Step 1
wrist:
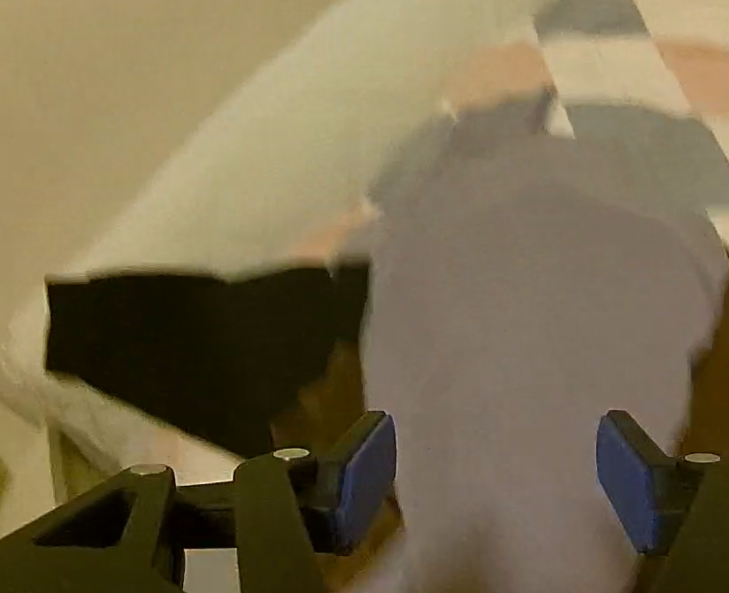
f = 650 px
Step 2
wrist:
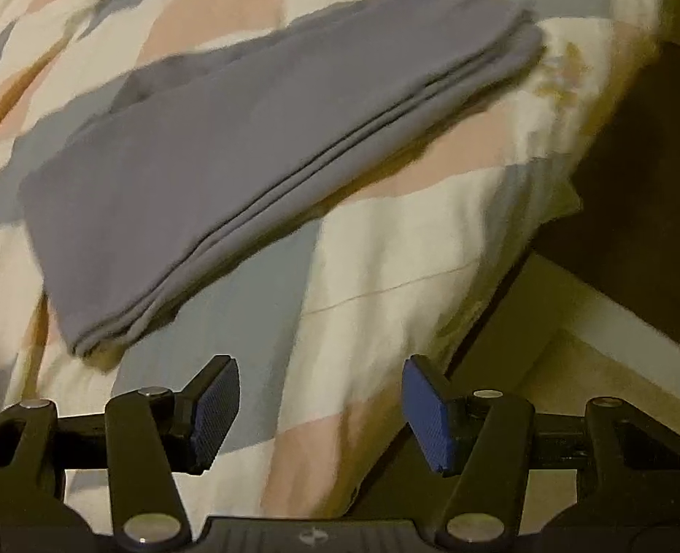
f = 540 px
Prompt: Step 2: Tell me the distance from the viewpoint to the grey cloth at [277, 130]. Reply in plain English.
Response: The picture puts the grey cloth at [277, 130] at a depth of 37.8 centimetres.

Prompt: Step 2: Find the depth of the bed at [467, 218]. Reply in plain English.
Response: Along the camera's viewing axis, the bed at [467, 218] is 36.4 centimetres out.

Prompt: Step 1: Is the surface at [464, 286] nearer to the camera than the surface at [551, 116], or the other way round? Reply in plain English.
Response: From the camera's viewpoint, the closer of the surface at [551, 116] and the surface at [464, 286] is the surface at [464, 286].

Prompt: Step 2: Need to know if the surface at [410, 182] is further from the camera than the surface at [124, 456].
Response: Yes

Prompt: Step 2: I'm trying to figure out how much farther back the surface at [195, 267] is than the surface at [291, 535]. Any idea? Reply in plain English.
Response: The front-to-back separation from the surface at [291, 535] back to the surface at [195, 267] is 27.6 centimetres.

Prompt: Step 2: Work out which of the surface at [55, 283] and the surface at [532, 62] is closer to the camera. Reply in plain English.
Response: From the camera's viewpoint, the closer of the surface at [55, 283] and the surface at [532, 62] is the surface at [55, 283].

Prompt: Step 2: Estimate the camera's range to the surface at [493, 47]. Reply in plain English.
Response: From where the picture was taken, the surface at [493, 47] is about 38.9 centimetres away.

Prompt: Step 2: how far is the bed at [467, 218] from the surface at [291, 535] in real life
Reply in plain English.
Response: Between the surface at [291, 535] and the bed at [467, 218], the distance is 32.6 centimetres.

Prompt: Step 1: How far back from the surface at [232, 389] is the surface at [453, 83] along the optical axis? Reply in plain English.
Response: The depth gap between the surface at [232, 389] and the farther surface at [453, 83] is 12.6 centimetres.

